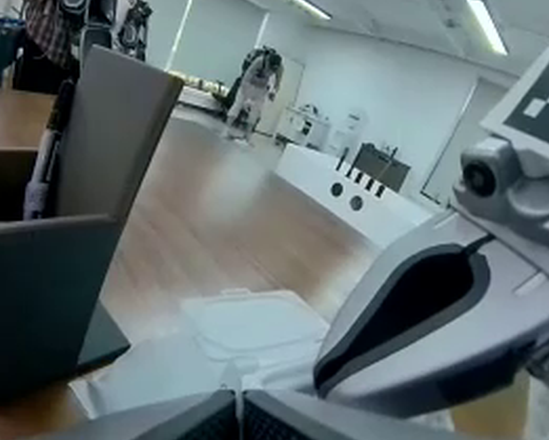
<question>From the viewpoint of this shot, is the surface at (x=141, y=211) under 0.5 ft away? Write 1 for yes and 0 for no.</question>
<answer>0</answer>
<question>What's the distance from my viewpoint to the surface at (x=493, y=409), in feet? Just the number.</question>
<answer>0.9</answer>
<question>Locate a dark grey desk organiser with one point.</question>
<answer>(x=41, y=251)</answer>
